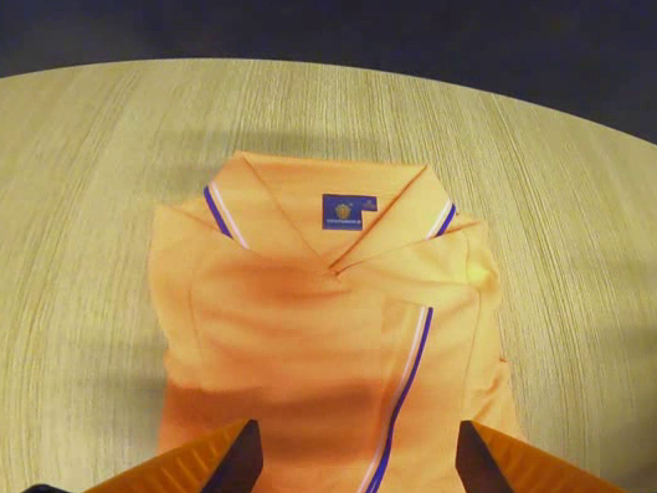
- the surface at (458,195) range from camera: 28.3 cm
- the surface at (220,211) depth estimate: 25.8 cm
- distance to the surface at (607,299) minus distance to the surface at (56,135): -4.2 cm
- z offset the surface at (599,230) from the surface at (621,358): 6.0 cm
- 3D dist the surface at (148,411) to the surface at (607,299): 33.9 cm
